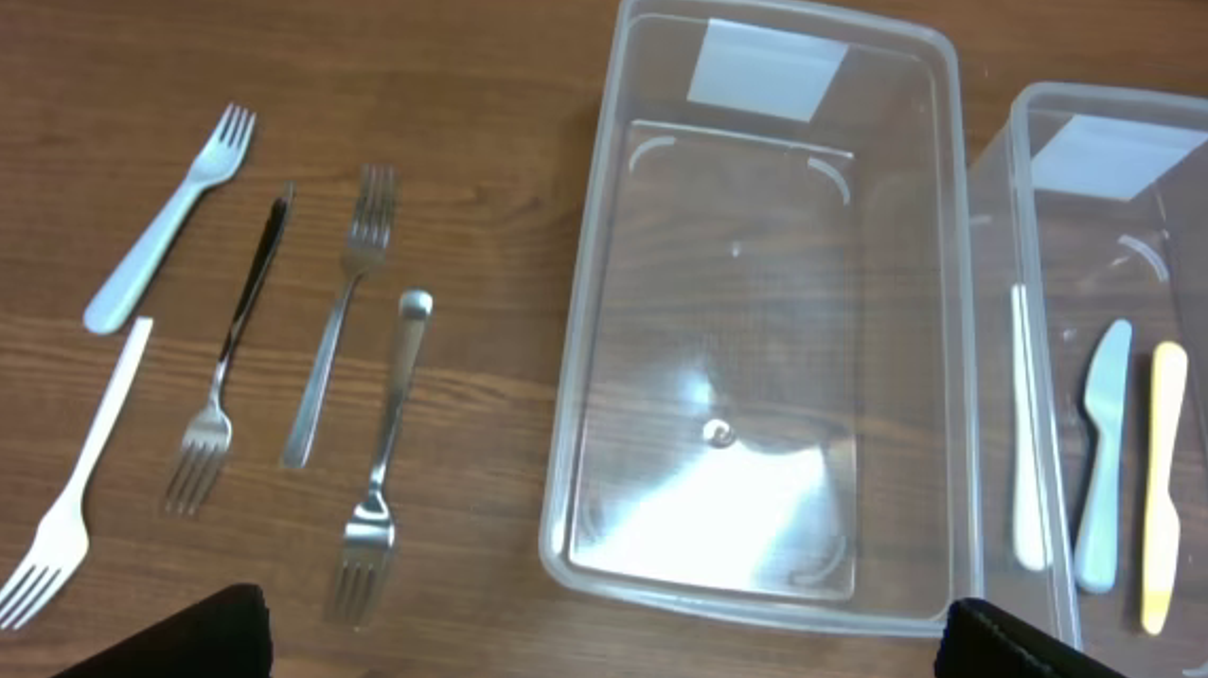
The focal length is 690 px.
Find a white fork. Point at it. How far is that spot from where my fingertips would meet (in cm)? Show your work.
Where the fingertips would meet: pixel (602, 621), depth ≈ 9.5 cm
White fork: pixel (217, 162), depth ≈ 41.9 cm
Forward = object depth − fingertip depth = 41.9 − 9.5 = 32.4 cm
Right of the fingertips ≈ -23.9 cm
Down from the fingertips ≈ -16.6 cm
Straight-line distance = √(forward² + right² + down²) = √(32.4² + (-23.9)² + (-16.6)²) = 43.5 cm
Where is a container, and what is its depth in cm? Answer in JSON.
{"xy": [1107, 219], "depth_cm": 45.7}
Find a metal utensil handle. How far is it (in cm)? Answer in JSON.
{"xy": [416, 304], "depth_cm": 40.4}
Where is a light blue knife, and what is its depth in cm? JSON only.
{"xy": [1107, 378], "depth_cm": 41.3}
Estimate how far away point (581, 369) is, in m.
0.40
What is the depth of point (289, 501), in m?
0.36
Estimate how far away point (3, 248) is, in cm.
39.4
